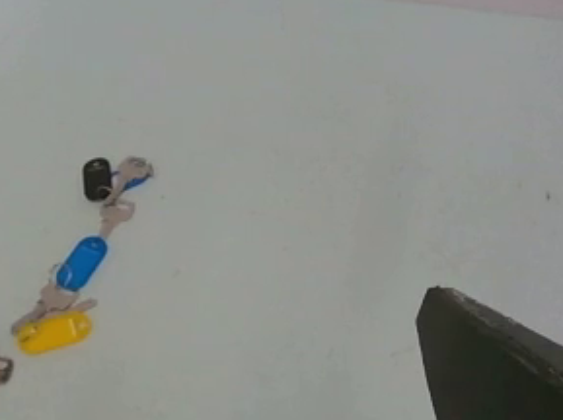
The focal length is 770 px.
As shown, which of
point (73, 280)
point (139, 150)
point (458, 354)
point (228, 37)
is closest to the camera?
point (458, 354)

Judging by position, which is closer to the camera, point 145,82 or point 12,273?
point 12,273

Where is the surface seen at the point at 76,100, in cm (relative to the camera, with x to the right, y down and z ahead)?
(-17.6, -9.5, 64.2)

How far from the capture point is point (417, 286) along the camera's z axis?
0.516 m

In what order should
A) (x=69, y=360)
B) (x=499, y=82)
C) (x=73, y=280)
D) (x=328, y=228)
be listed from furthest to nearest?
(x=499, y=82) → (x=328, y=228) → (x=73, y=280) → (x=69, y=360)

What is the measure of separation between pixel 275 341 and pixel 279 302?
3.0cm

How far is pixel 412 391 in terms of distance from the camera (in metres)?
0.463

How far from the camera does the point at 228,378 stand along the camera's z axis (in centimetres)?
46.7

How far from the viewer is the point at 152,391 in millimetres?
460

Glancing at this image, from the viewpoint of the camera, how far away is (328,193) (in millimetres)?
573

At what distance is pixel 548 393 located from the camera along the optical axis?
9.8 cm

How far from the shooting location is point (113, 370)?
46.9cm

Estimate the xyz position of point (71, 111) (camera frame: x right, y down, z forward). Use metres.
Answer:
(-0.179, -0.083, 0.632)

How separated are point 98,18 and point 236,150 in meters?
0.232

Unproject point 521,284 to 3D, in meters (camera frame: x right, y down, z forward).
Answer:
(0.156, 0.049, 0.517)

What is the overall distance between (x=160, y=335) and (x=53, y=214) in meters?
0.138

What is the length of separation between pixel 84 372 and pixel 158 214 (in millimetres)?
137

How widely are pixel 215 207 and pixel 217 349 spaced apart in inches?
4.82

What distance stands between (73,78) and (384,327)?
357mm

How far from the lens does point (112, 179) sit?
0.573 meters

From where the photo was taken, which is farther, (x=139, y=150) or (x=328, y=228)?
(x=139, y=150)

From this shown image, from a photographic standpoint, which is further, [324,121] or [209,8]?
[209,8]

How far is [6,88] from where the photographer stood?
0.654 metres
